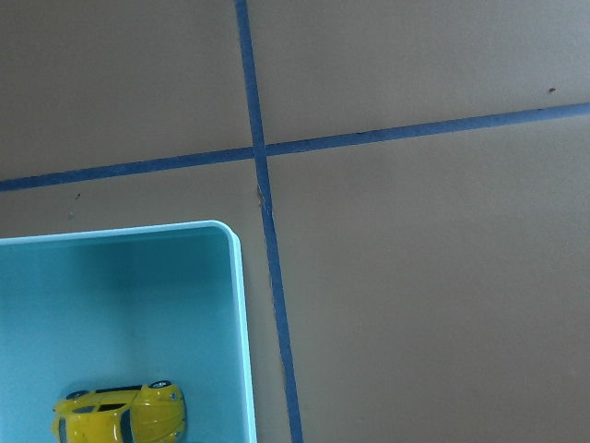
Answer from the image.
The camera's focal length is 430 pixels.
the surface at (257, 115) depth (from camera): 37 centimeters
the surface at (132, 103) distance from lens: 37 centimeters
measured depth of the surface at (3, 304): 37 centimeters
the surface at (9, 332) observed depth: 37 centimeters
